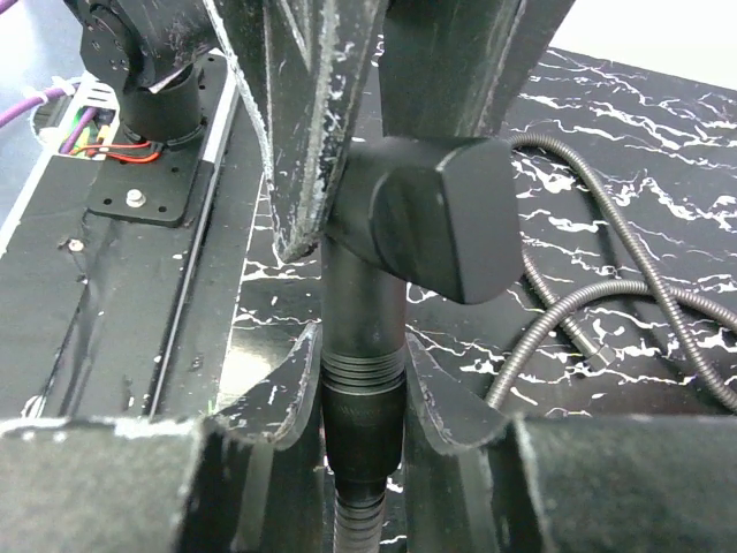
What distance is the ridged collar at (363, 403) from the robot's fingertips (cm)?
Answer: 4.5 centimetres
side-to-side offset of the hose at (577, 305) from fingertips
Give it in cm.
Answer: right by 17.2 centimetres
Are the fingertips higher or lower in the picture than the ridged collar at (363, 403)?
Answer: higher
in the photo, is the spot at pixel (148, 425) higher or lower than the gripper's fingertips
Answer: lower
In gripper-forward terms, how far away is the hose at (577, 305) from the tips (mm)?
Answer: 143 millimetres
